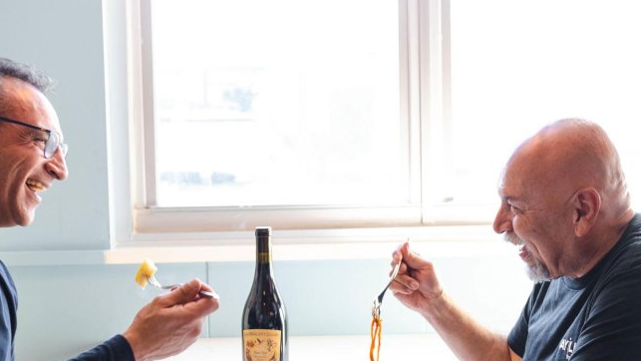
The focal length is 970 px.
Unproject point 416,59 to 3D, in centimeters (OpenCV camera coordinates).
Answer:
(28, -36, 296)

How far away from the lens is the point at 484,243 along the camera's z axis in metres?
2.87

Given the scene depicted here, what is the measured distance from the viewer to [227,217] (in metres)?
2.91

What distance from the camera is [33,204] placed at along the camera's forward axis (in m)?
1.87

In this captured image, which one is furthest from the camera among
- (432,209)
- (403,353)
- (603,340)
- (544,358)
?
(432,209)

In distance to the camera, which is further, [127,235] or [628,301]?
[127,235]

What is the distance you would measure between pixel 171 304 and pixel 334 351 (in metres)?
0.91

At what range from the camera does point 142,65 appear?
289 cm

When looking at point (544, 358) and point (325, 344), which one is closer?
point (544, 358)

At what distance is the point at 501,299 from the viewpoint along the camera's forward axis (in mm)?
2853

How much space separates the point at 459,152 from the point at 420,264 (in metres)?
0.79

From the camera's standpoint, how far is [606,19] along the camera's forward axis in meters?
3.03

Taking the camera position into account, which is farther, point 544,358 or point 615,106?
point 615,106

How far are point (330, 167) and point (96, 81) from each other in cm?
75

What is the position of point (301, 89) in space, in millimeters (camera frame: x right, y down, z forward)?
(-59, -275, 2945)

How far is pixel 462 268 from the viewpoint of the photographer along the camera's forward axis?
9.34 ft

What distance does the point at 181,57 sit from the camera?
9.58 ft

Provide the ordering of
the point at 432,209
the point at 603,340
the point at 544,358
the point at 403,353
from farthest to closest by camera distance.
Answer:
the point at 432,209 → the point at 403,353 → the point at 544,358 → the point at 603,340

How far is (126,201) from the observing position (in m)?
2.82

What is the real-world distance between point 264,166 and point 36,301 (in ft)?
2.59

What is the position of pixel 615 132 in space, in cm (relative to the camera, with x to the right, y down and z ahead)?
(89, -14, 304)

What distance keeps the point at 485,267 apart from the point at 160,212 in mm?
979

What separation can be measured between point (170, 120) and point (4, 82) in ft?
3.65
